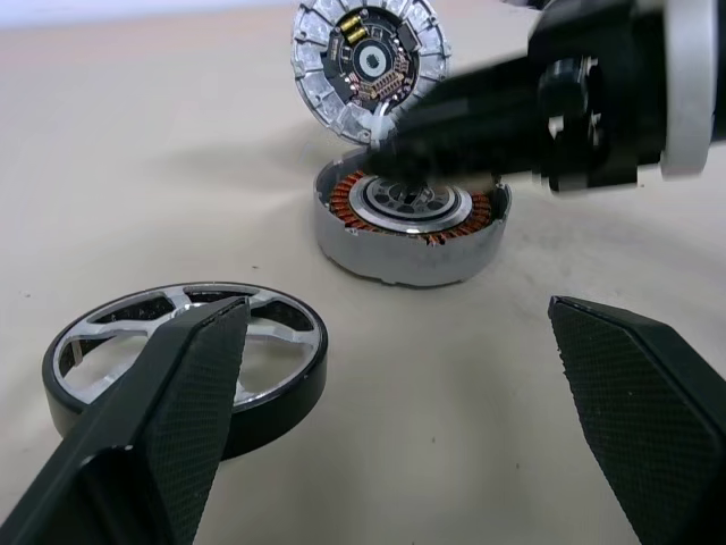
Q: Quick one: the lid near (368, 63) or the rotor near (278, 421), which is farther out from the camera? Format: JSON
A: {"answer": "lid"}
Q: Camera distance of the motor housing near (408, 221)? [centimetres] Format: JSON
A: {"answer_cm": 19.7}
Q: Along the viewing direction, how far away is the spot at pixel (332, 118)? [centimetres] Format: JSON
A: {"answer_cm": 23.4}
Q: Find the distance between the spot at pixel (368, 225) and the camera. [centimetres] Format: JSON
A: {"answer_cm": 19.8}
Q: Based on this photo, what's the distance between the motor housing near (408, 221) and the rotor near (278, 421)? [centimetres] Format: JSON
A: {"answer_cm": 11.1}
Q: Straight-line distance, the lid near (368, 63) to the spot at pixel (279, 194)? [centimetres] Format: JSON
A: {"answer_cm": 8.7}
